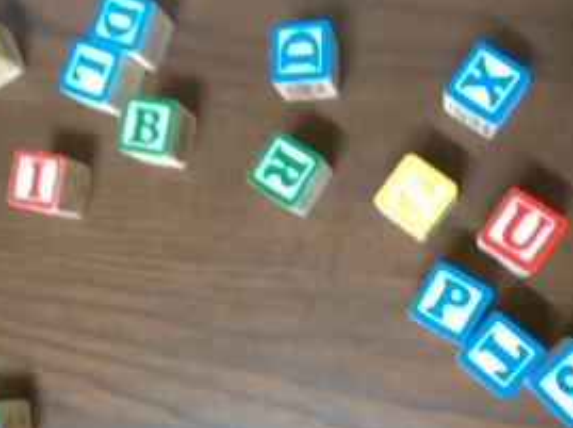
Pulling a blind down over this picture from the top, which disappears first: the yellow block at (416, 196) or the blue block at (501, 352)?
the yellow block
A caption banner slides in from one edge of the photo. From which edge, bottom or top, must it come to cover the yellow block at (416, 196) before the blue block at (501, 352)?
top
